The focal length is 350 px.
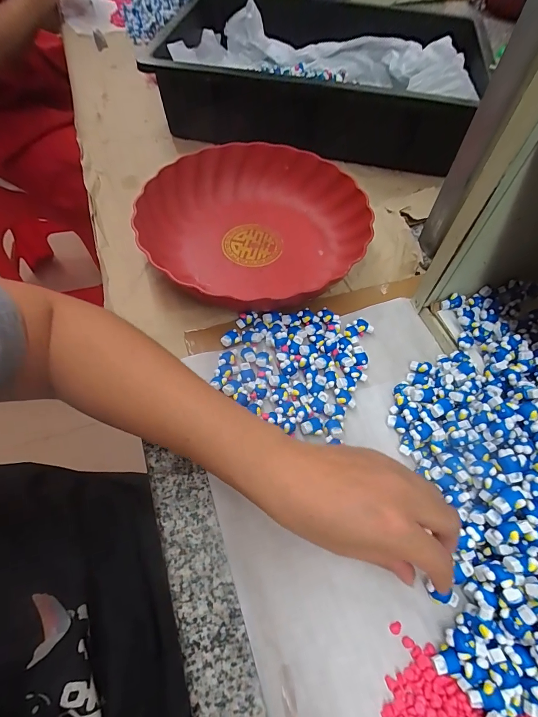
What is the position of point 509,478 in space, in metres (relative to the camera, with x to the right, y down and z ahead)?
(0.164, 0.083, 0.234)

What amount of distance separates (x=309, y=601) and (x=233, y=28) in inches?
30.83

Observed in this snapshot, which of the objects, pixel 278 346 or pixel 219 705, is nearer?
pixel 219 705

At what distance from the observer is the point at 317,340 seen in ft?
1.108

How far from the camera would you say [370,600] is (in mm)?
227

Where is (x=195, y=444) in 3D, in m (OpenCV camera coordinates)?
(-0.045, 0.054, 0.212)

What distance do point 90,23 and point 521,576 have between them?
1.075m

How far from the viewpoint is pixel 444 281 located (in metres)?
0.331

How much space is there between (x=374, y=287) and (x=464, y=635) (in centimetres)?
30.6

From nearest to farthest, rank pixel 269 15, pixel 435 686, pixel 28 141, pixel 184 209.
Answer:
pixel 435 686
pixel 184 209
pixel 269 15
pixel 28 141

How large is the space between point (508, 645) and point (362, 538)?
12.9cm

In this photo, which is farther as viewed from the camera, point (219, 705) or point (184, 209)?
point (184, 209)

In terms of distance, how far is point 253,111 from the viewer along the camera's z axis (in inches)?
18.87

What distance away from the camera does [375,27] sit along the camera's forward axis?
0.576m

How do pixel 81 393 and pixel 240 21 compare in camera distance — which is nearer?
pixel 81 393

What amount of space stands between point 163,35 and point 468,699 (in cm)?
70.9

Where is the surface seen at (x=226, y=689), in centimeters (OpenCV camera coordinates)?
(-2.7, 21.0, 20.6)

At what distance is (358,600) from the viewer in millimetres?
226

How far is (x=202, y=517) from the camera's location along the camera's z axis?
0.262 metres

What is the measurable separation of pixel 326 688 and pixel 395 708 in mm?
42

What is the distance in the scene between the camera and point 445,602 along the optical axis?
8.79 inches

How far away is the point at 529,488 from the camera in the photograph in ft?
0.740

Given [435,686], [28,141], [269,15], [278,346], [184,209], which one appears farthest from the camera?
[28,141]
